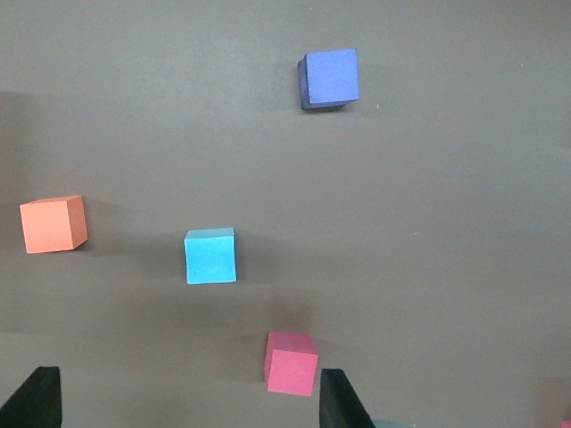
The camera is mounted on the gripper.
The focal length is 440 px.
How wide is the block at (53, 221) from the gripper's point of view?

From the image, the width of the block at (53, 221) is estimated at 3.1 in.

